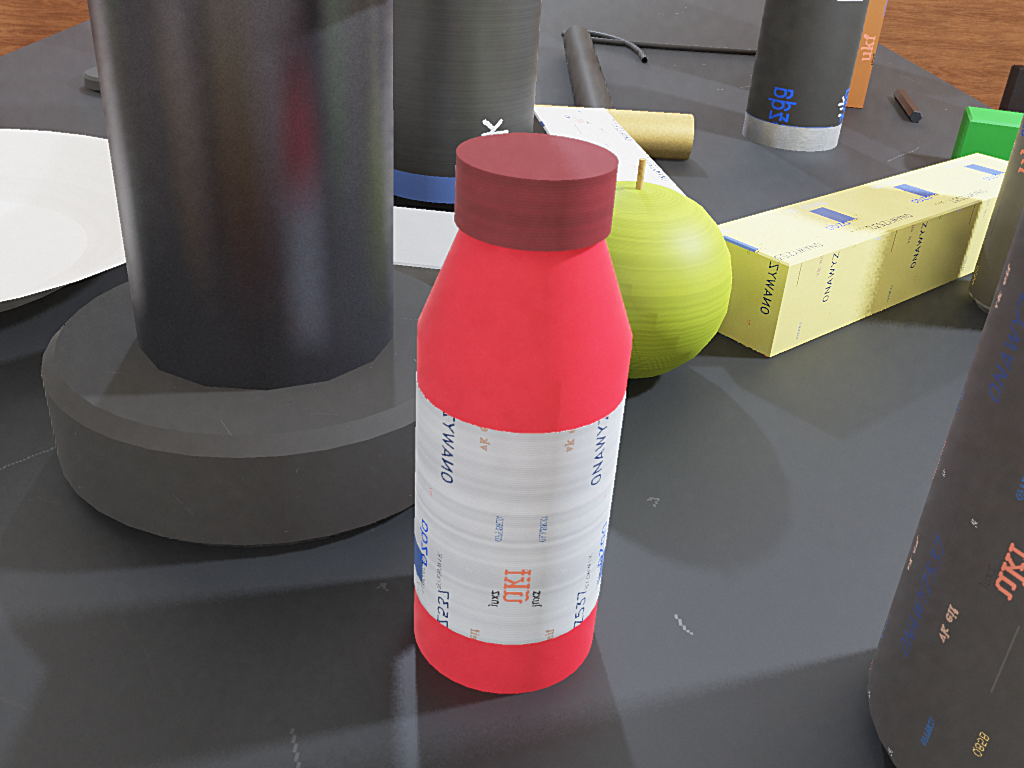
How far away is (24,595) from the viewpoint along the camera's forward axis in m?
0.233

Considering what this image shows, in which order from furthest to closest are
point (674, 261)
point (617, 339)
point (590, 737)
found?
point (674, 261)
point (590, 737)
point (617, 339)

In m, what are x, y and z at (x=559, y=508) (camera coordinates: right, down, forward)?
(0.009, 0.025, 0.192)

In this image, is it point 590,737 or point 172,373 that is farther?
point 172,373

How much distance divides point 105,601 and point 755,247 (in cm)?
25.0

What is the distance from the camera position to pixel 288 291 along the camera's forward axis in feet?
0.804

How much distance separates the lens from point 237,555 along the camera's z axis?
0.251m

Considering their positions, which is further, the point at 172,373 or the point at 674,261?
the point at 674,261

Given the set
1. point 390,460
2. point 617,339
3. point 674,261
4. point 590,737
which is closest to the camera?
point 617,339

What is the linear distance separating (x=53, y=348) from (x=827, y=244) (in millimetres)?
271

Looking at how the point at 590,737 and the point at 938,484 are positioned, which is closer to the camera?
the point at 938,484

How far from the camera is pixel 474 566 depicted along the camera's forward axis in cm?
19.9

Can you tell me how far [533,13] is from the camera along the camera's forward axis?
0.461 metres

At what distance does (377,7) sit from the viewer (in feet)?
0.762

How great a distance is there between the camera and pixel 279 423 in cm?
24.2

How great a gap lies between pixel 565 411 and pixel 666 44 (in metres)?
0.814

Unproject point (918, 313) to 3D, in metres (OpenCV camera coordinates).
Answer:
(0.174, -0.030, 0.412)

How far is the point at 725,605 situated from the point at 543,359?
10.4cm

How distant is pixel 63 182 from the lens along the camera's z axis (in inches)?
18.16

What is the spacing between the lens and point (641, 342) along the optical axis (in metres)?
0.313

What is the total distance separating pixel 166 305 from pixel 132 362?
2.6cm

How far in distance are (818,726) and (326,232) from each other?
0.164 metres

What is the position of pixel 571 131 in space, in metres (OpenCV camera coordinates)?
(0.031, -0.131, 0.498)
